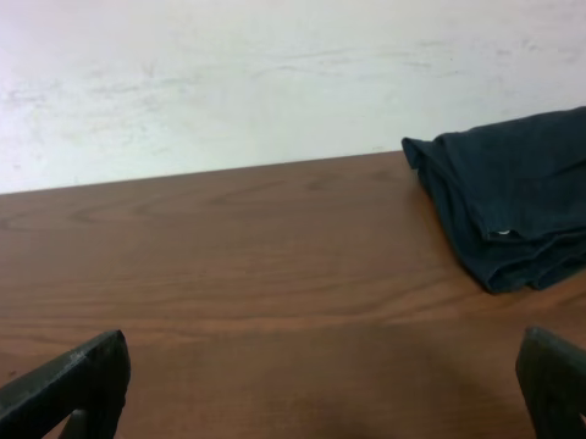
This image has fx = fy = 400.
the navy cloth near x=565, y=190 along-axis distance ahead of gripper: 30.2cm
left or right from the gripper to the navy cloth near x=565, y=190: Right
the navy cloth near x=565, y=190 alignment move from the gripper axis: Right: 24.5cm, then down: 6.9cm
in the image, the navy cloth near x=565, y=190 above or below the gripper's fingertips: Above
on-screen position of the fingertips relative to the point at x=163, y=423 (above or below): Above
